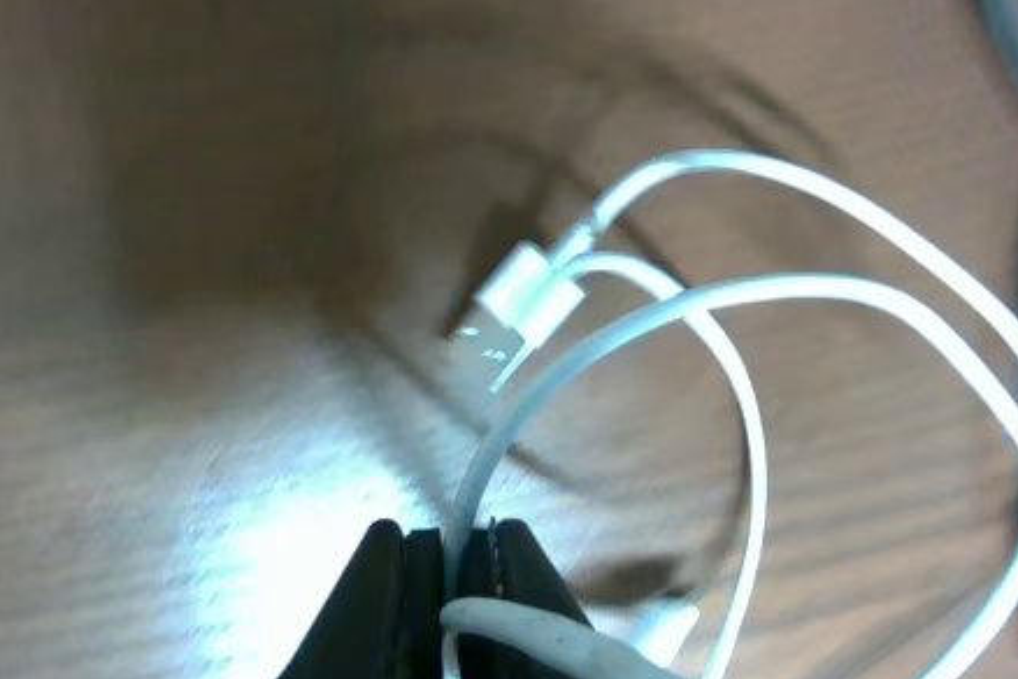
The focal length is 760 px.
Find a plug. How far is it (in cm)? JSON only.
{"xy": [528, 298], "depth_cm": 14.2}
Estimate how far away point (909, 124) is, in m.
0.155
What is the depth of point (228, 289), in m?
0.133
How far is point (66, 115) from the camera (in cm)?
12.4
